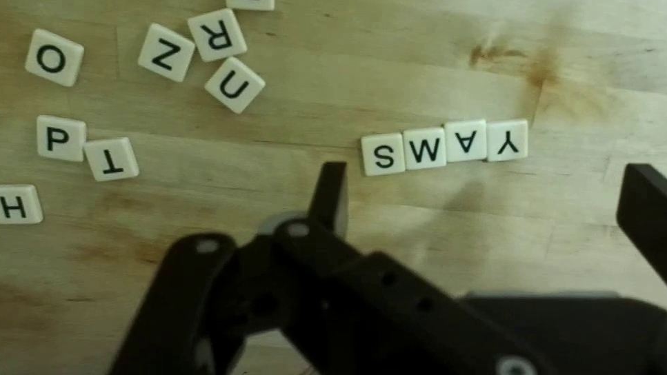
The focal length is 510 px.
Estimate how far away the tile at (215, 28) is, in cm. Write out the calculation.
True size ≈ 1.8 cm
Endpoints: (210, 12), (224, 57)
Size in pixels = √((224 − 210)² + (57 − 12)²) = 47 px
Depth = focal length × true size ÷ size in pixels = 510 × 1.8 ÷ 47 = 19.5 cm
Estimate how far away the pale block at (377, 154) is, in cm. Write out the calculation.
True size ≈ 1.8 cm
Endpoints: (363, 156), (403, 152)
Size in pixels = √((403 − 363)² + (156 − 152)²) = 40 px
Depth = focal length × true size ÷ size in pixels = 510 × 1.8 ÷ 40 = 22.9 cm
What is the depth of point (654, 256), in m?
0.138
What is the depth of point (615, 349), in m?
0.082
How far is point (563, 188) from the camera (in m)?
0.243
